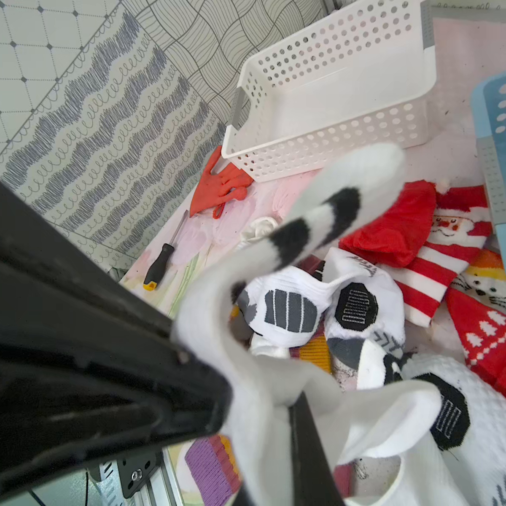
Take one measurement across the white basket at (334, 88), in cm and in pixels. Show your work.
True size ≈ 29.9 cm
Opposite edges: (234, 109), (435, 61)
Apparent size = √((435 - 234)² + (109 - 61)²) = 207 px
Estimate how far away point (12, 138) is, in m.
0.432
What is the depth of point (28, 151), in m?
0.451
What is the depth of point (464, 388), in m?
0.229
